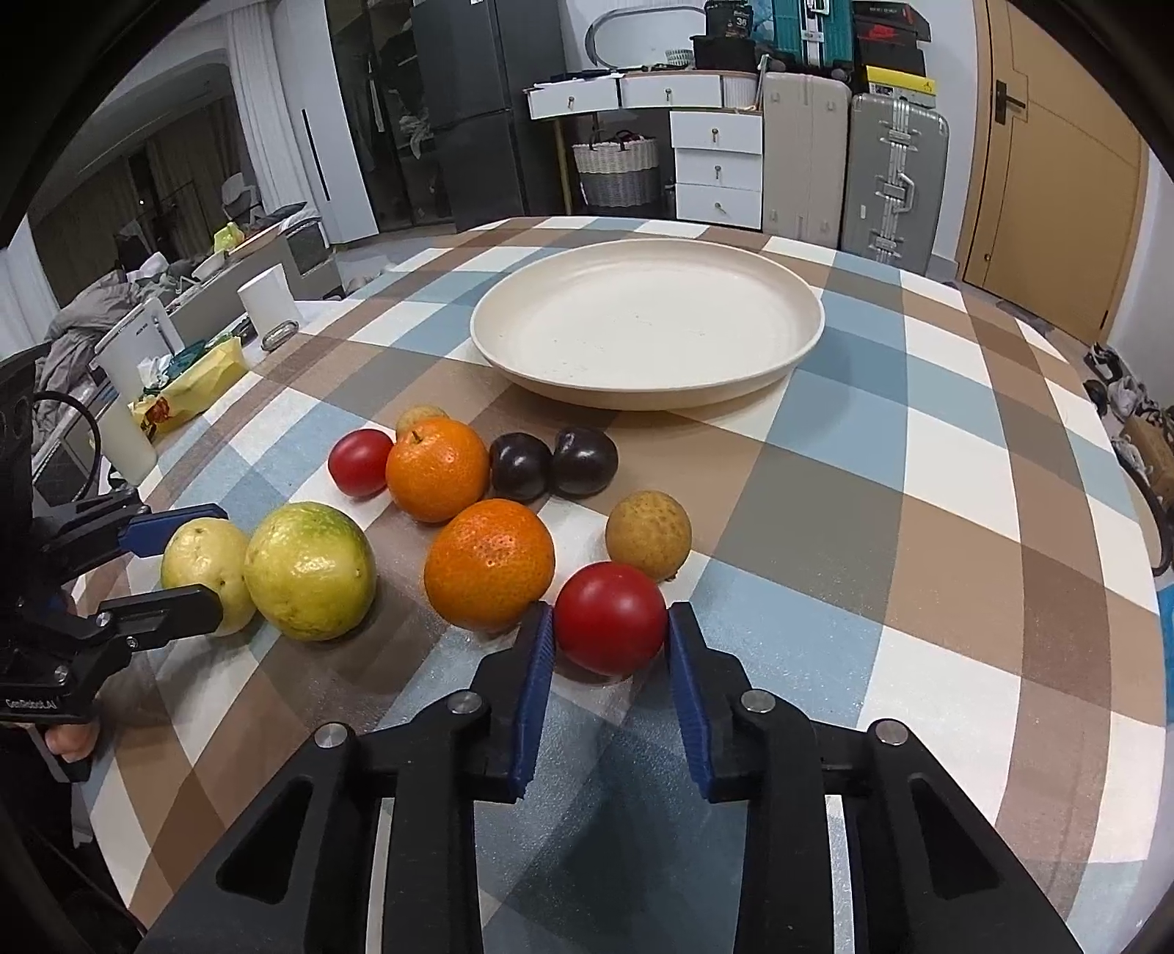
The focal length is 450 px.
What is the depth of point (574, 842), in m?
0.10
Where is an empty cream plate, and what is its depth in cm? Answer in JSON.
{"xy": [647, 392], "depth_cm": 18.4}
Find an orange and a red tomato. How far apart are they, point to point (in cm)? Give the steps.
Orange: at (489, 565), depth: about 12.5 cm
Red tomato: at (607, 605), depth: about 11.6 cm
Offset across the image: about 3.5 cm
Depth offset = 12.5 - 11.6 = 0.9 cm
Straight-line distance = sqrt(offset across the image^2 + depth offset^2) = sqrt(3.5^2 + 0.9^2) = 3.6 cm
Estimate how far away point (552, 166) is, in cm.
178.8
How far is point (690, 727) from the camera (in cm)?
8.3
